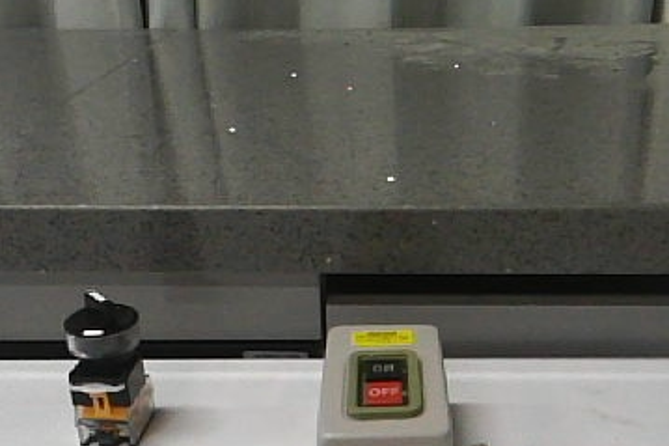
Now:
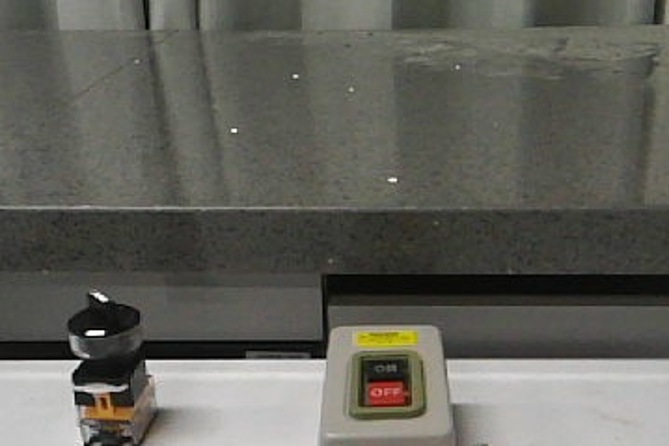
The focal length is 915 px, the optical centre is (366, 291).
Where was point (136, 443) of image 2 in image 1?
[134, 443]
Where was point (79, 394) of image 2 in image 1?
[76, 394]
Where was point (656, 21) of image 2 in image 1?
[655, 20]
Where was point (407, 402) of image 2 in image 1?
[405, 401]
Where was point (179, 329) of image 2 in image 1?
[177, 329]
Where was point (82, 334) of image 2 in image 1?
[79, 334]
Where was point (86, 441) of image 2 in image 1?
[83, 441]
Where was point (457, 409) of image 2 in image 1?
[456, 409]
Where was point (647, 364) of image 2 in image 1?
[646, 364]
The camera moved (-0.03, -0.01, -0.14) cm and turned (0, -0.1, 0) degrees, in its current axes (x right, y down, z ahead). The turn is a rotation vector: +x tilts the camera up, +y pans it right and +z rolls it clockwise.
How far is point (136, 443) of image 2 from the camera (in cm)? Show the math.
Match in image 1: (134, 443)
Lens distortion: small
With the camera's turn undone = (134, 443) rotated by (0, 0.1, 0) degrees = (136, 443)
Parallax in x = 136 - 136 = 0 px, too small to triangulate
Depth ≈ 45.9 cm
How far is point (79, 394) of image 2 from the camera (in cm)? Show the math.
Match in image 1: (76, 394)
Lens distortion: small
With the camera's turn undone = (76, 394) rotated by (0, 0.1, 0) degrees = (78, 394)
Parallax in x = 78 - 79 = -1 px, too small to triangulate
Depth ≈ 44.4 cm
